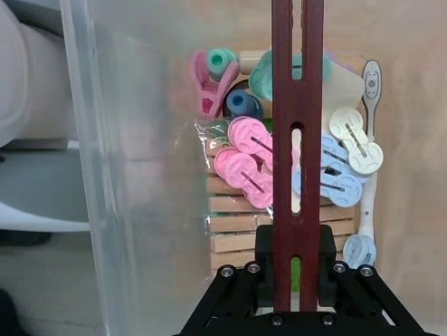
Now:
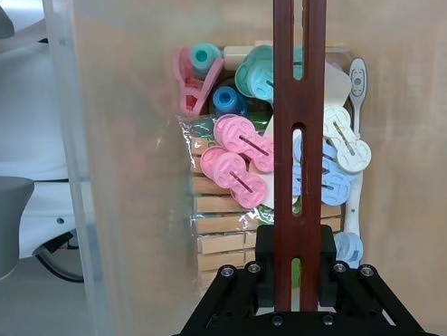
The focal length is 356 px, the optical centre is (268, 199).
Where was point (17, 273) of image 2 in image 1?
[82, 249]
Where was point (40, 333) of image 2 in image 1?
[95, 306]
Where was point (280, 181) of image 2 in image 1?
on the gripper
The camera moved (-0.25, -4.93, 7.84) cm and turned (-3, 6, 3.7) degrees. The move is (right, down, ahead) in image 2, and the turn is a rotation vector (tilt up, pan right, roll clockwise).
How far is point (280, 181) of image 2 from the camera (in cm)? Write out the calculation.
Match in image 1: it moves with the camera, so can't triangulate
Depth ≈ 15.2 cm
